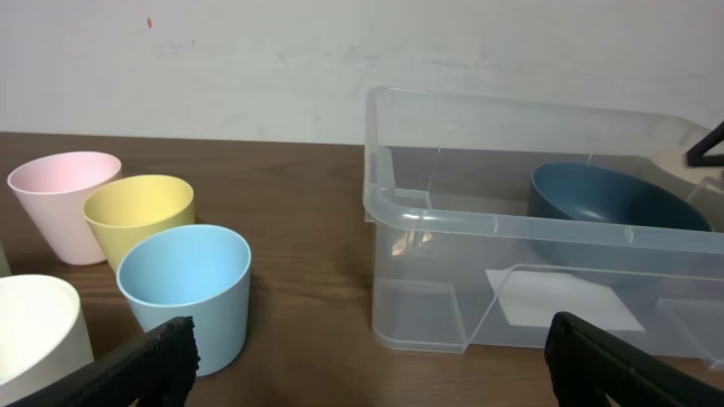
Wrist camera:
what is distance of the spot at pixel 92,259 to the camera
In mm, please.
Roughly 335 mm.

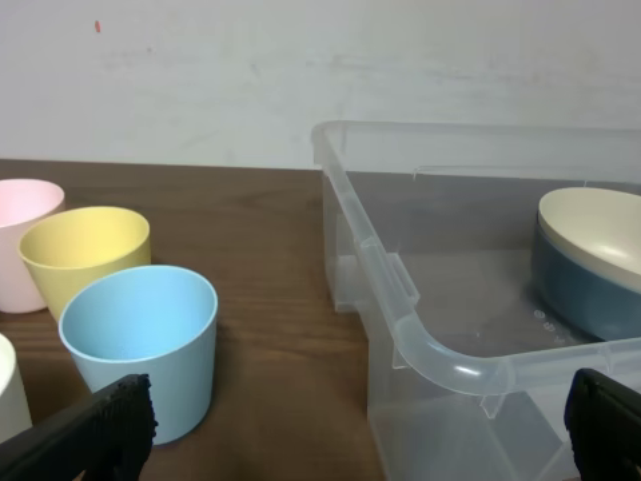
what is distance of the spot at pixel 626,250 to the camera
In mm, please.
Roughly 401 mm.

